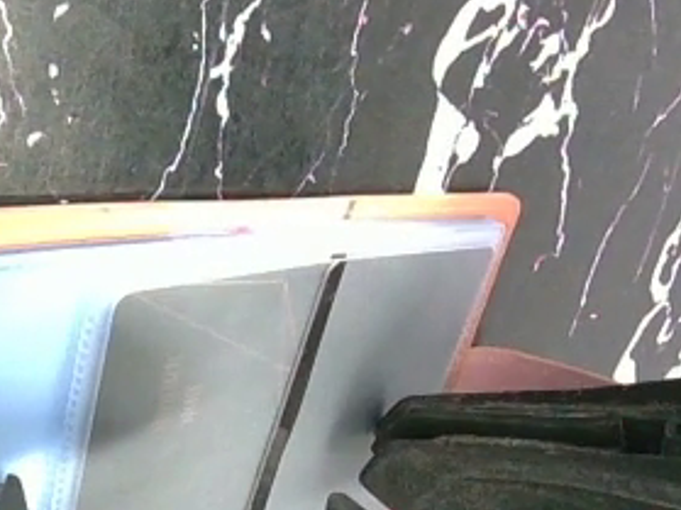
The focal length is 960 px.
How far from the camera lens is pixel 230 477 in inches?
7.18

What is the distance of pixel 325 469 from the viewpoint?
0.207m

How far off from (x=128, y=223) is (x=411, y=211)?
0.070m

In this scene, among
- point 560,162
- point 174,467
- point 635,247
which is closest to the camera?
point 174,467

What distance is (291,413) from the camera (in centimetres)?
18.8

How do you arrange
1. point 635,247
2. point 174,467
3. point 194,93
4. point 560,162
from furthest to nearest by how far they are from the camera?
point 635,247 → point 560,162 → point 174,467 → point 194,93

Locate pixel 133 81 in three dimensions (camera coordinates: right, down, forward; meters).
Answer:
(-0.029, -0.024, 0.135)

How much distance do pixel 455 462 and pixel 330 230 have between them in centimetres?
5.2

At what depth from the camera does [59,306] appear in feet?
0.443

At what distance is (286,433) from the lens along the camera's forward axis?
19.0 centimetres

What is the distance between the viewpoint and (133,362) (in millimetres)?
150

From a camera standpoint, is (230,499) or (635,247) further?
(635,247)

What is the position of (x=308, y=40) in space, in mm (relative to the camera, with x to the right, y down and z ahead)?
(-6, -33, 157)

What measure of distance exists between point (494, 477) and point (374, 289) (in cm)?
4.2

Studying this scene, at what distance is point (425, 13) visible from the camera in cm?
17.6

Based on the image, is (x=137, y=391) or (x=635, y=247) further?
(x=635, y=247)

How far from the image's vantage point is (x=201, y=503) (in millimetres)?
180

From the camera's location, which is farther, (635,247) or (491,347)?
(635,247)

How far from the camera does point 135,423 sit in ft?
0.513

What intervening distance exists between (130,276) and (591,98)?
129 mm

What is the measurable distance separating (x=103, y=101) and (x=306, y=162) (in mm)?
46

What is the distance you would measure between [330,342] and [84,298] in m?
0.062

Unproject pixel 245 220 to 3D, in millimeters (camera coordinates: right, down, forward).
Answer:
(-16, -6, 161)
